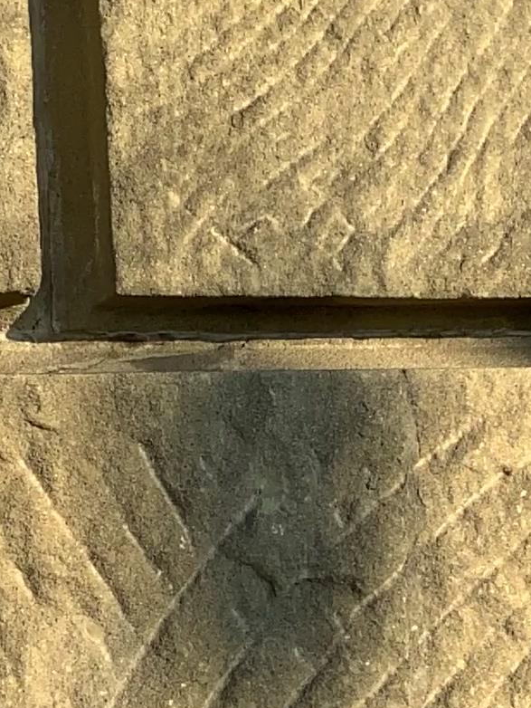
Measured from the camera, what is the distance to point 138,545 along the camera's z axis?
1288 millimetres

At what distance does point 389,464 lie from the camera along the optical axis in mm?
1377

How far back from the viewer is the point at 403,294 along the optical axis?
1.41 m

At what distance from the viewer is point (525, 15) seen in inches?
58.2

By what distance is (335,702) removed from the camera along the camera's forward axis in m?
1.34

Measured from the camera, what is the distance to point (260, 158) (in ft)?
4.47

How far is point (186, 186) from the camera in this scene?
1.33 metres

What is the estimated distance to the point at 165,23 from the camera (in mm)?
1344

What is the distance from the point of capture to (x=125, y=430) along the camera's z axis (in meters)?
1.29
